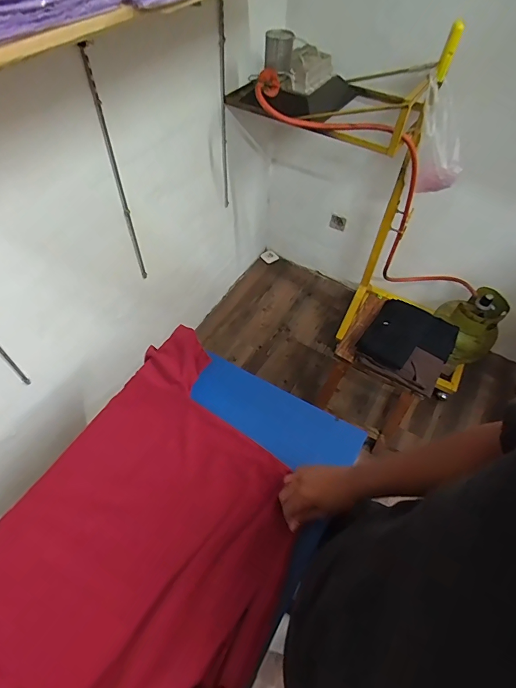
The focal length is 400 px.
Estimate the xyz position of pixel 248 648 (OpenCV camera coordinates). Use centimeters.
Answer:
(-1.4, 43.2, 56.1)

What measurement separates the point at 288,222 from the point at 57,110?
1251 millimetres

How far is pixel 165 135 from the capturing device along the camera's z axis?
1227 mm

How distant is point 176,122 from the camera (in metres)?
1.24

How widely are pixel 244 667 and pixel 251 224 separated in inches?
70.56

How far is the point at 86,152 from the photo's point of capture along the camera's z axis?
98.8cm

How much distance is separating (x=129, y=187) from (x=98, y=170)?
0.388ft

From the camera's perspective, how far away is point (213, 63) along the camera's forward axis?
1.22 meters

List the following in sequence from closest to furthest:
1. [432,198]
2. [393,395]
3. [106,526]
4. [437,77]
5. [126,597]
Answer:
[126,597] < [106,526] < [437,77] < [432,198] < [393,395]

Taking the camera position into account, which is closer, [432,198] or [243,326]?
[432,198]

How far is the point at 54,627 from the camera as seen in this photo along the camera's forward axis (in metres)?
0.57

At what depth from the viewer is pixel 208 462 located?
727mm

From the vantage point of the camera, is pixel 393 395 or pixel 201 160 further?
pixel 393 395

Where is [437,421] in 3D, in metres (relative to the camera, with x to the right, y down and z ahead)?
(0.788, 0.340, 1.732)

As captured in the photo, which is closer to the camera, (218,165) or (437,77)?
(437,77)

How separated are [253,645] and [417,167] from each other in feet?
4.26

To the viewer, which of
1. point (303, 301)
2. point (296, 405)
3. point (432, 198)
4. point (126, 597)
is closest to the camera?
point (126, 597)

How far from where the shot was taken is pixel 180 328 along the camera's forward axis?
3.126ft

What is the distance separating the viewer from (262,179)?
5.916 ft

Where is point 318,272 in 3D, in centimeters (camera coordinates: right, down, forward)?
(33.3, -39.4, 216.8)

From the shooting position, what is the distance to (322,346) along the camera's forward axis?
1.93m

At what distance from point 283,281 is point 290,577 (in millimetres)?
1630

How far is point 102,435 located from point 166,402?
0.444ft
